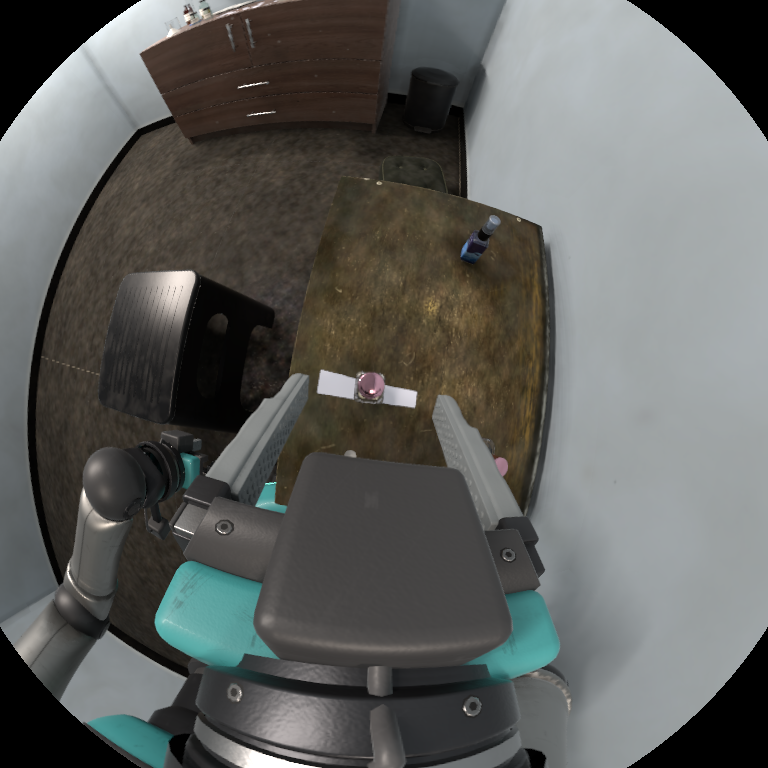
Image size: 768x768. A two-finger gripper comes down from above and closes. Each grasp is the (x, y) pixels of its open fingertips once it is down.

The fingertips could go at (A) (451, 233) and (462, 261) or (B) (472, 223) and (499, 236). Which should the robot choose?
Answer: B

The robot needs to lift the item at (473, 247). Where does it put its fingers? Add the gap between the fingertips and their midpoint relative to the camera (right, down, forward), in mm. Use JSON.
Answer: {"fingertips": [[473, 224], [496, 241]], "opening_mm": 37, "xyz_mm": [132, -196, 303]}

